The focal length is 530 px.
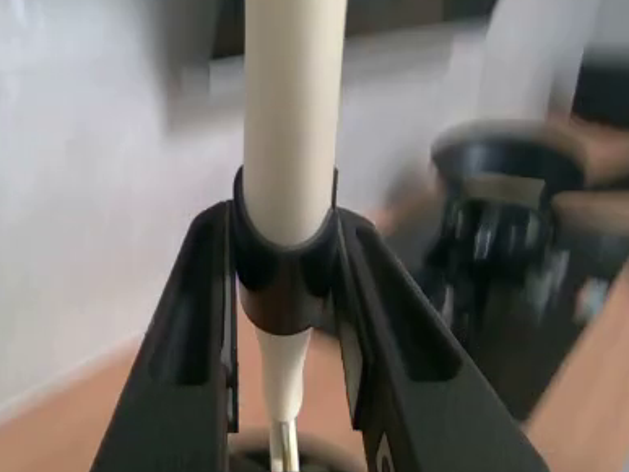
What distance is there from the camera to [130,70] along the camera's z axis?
68.0cm

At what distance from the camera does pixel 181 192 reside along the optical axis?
0.811 m

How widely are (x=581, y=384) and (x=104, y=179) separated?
633mm

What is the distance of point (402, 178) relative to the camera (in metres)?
1.068

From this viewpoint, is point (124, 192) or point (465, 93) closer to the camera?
point (124, 192)

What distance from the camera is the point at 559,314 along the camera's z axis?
2.486ft

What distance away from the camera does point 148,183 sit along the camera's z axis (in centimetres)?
75.3

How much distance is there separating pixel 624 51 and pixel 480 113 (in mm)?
655

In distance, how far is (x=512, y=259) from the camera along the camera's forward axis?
82.4 centimetres

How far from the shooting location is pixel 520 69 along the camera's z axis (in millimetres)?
1400

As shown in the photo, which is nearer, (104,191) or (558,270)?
(104,191)

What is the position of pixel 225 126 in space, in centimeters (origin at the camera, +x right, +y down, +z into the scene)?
(-14.8, -17.9, 85.4)

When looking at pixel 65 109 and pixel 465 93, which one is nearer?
pixel 65 109

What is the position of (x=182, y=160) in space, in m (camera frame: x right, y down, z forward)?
(-0.204, -0.117, 0.796)

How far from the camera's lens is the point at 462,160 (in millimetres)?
1003

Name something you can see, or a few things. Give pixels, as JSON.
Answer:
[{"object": "handle", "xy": [291, 96]}]

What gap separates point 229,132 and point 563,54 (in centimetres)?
115.3

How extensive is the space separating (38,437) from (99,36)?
494 millimetres
